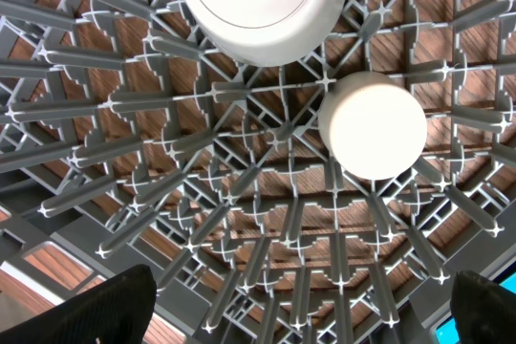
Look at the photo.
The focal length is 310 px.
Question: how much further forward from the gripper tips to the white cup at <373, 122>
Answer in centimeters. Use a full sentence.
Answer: To be level with the white cup at <373, 122>, the gripper must still advance 10.2 centimeters.

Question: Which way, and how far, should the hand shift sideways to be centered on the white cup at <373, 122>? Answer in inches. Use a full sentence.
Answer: The left/right displacement of the white cup at <373, 122> relative to the tool tip is 1.6 inches to the right.

